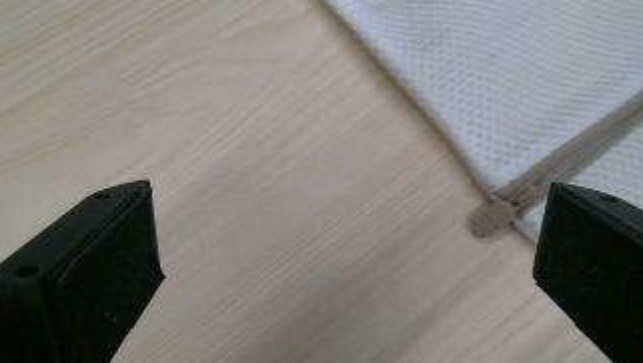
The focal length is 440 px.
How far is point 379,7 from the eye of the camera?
0.727 feet

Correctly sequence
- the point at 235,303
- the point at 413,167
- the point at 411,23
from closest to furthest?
the point at 235,303 → the point at 413,167 → the point at 411,23

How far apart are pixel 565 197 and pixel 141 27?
204 mm

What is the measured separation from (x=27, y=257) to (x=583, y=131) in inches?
8.46

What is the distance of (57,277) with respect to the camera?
6.2cm

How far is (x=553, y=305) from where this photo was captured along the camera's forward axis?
173mm

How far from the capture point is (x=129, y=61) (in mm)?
210

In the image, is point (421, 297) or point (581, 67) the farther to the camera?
point (581, 67)

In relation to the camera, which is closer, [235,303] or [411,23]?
[235,303]

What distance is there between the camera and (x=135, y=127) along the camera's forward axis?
7.79 inches

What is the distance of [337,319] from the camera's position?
0.558 feet

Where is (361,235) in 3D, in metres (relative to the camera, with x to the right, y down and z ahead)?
(0.017, 0.023, 0.182)

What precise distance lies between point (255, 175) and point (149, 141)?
0.051m

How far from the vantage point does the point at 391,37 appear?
0.216 m

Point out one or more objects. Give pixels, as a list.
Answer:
- mesh bag (583, 51)

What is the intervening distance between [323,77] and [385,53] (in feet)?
0.108

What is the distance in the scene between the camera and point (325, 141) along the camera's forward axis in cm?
19.7

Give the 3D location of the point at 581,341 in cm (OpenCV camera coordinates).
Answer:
(10.2, 6.3, 16.8)
